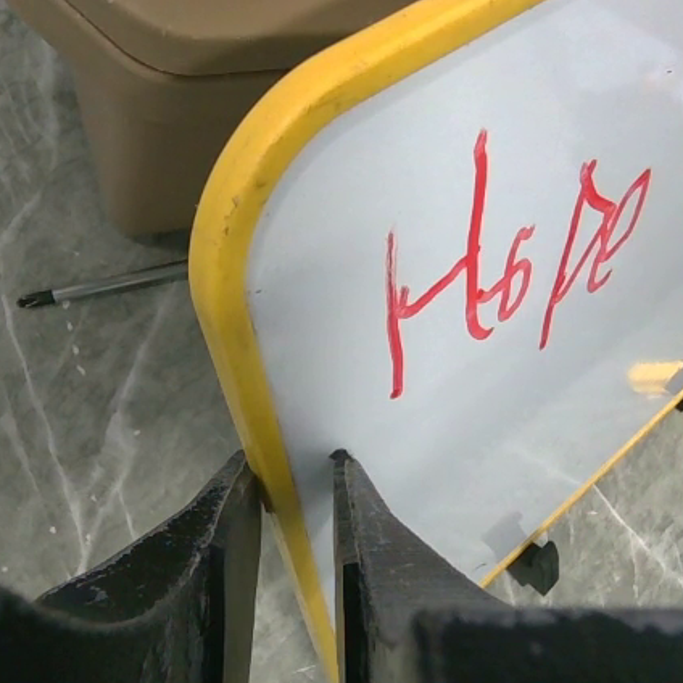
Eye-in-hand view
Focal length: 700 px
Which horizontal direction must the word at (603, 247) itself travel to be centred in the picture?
left

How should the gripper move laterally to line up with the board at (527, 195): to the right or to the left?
right

